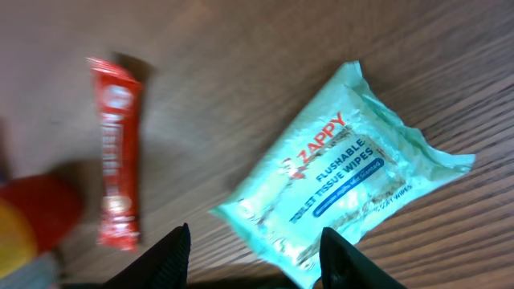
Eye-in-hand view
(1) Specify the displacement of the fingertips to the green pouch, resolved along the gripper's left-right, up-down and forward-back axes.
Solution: The move is 0.05 m right, 0.01 m up and 0.05 m forward.
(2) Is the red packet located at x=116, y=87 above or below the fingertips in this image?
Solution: The red packet located at x=116, y=87 appears above the fingertips in the image.
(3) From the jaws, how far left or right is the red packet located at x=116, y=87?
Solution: From here, 0.09 m left.
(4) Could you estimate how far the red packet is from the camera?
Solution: It's about 0.17 m away.
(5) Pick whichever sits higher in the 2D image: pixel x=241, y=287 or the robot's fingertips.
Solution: The robot's fingertips are higher in the 2D image.
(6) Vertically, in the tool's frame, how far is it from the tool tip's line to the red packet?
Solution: A correction of 0.03 m up.
